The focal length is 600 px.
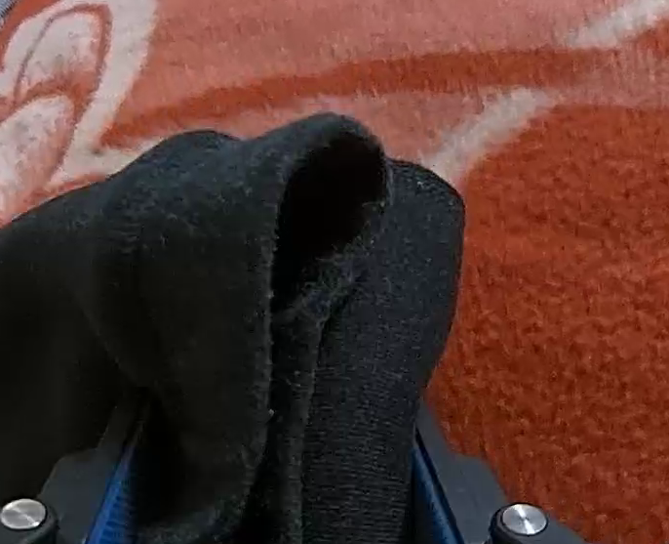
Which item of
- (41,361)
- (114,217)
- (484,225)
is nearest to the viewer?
(114,217)

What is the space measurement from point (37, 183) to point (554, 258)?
0.340 metres

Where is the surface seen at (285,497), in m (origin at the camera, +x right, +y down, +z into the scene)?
(-0.007, 0.036, 0.091)

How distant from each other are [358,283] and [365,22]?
0.224 meters

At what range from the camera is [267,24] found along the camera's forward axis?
33.5 centimetres

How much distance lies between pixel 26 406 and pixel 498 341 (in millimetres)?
135

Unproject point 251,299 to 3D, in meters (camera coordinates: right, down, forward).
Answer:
(-0.012, 0.004, 0.085)

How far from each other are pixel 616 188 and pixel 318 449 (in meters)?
0.139

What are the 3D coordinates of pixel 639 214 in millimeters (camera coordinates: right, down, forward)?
(97, -17, 173)

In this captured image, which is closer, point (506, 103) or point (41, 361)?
point (41, 361)

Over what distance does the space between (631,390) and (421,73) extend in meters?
0.164

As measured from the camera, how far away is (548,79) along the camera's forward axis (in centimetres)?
21.7

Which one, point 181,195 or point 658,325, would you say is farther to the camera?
point 658,325

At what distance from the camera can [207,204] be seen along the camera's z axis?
0.300 feet

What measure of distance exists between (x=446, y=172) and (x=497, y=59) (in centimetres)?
6.1

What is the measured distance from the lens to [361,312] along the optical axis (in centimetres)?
10.8

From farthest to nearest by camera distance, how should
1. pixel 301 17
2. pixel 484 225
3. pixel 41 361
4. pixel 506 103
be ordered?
pixel 301 17 > pixel 506 103 > pixel 484 225 > pixel 41 361

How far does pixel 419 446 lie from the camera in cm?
10.2

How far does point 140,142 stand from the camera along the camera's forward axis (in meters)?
0.334

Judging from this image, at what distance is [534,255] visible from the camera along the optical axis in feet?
0.607

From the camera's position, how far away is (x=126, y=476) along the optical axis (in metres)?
0.087

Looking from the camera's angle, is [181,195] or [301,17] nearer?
[181,195]

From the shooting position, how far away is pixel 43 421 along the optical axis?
131 mm
